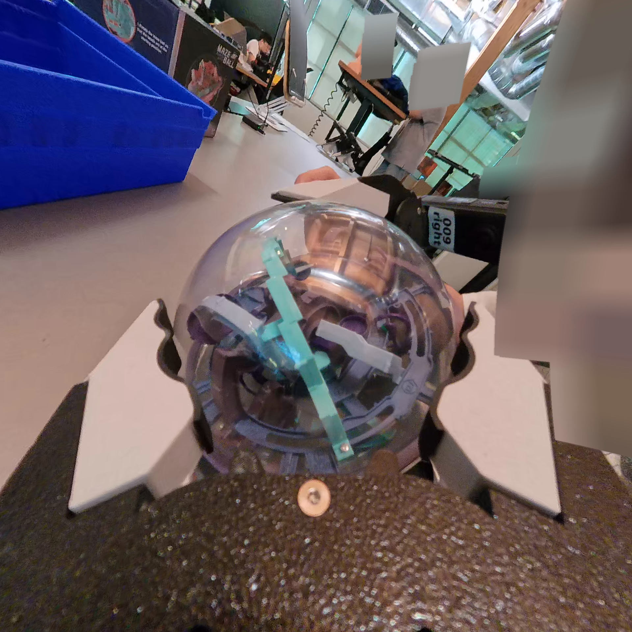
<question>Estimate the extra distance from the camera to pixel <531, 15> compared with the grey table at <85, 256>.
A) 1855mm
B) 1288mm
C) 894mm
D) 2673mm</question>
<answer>D</answer>
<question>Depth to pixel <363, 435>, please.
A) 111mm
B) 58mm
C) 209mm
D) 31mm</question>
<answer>A</answer>
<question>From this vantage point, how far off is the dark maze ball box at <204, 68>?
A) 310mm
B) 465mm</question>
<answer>B</answer>
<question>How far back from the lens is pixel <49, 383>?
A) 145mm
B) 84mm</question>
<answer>A</answer>
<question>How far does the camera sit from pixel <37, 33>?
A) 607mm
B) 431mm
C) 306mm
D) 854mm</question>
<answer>C</answer>
